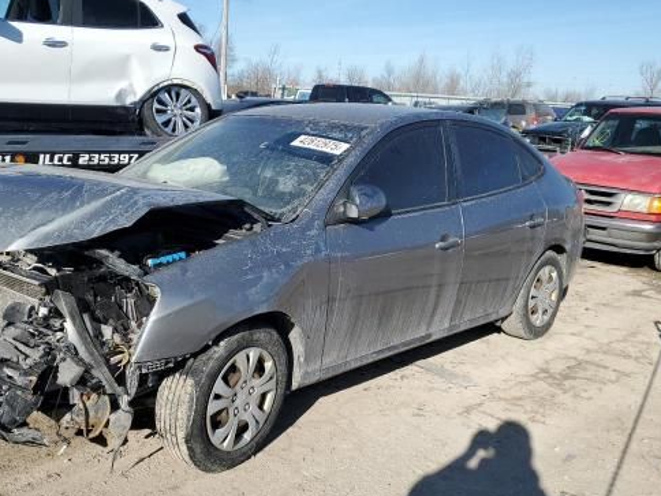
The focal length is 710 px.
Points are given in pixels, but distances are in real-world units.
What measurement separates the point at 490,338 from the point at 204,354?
10.5 feet

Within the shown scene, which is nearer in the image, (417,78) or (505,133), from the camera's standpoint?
(505,133)

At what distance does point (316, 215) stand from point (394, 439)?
4.39 feet

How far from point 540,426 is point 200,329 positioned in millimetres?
2278

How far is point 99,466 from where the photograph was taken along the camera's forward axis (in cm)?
343

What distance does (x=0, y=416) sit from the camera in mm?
3104

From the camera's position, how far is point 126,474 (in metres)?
3.37

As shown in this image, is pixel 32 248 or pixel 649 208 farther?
pixel 649 208

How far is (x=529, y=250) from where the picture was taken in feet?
17.4

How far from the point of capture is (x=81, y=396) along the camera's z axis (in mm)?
3214

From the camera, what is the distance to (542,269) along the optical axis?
5.65 meters

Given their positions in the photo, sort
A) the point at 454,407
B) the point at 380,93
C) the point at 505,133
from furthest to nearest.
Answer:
the point at 380,93 → the point at 505,133 → the point at 454,407

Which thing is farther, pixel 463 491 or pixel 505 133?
pixel 505 133

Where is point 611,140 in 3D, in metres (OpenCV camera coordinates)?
(3.71, -1.43, 9.58)

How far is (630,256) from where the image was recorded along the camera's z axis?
31.8 ft

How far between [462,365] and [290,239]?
216cm

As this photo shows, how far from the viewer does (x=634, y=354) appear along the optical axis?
569 centimetres

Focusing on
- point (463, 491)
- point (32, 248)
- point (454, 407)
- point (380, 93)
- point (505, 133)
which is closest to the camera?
point (32, 248)

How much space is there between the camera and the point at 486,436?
4.09 metres

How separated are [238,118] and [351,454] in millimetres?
2343

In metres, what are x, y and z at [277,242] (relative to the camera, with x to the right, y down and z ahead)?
(-0.26, -0.03, 3.48)

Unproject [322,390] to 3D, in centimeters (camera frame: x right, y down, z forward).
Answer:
(-5, 91, 451)

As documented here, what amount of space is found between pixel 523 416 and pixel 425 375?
0.75 m
